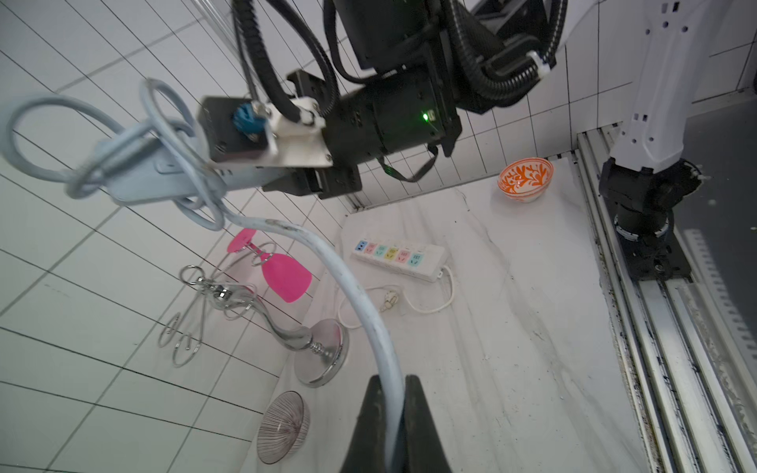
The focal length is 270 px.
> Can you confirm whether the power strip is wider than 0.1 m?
no
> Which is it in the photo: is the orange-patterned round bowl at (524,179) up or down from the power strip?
up
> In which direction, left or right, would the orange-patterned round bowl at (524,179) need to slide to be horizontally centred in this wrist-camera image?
left
